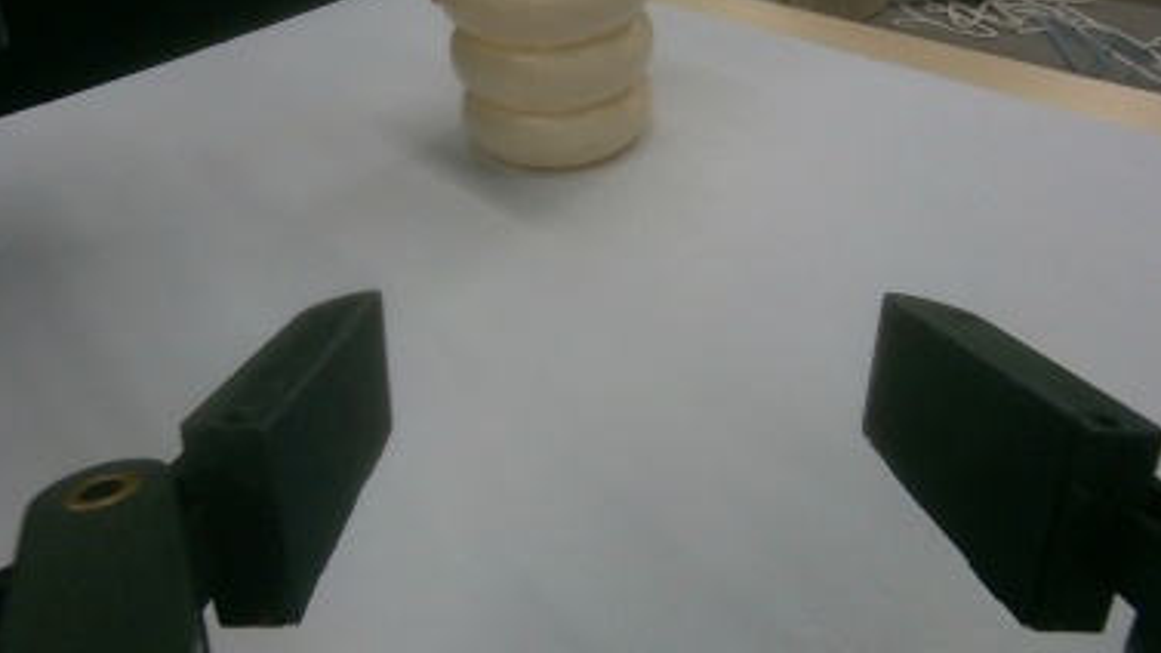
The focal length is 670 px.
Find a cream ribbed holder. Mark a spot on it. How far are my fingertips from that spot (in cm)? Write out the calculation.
Where the fingertips would meet: at (618, 322), depth ~ 11.2 cm
Cream ribbed holder: at (549, 44), depth ~ 29.4 cm
Ahead = object depth - fingertip depth = 29.4 - 11.2 = 18.2 cm
Right of the fingertips ~ -1.6 cm
Down from the fingertips ~ -11.2 cm
Total distance = sqrt(ahead**2 + right**2 + down**2) = sqrt(18.2**2 + (-1.6)**2 + (-11.2)**2) = 21.4 cm
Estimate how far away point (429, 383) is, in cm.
24.6
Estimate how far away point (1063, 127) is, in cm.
34.3
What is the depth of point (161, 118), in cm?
41.5
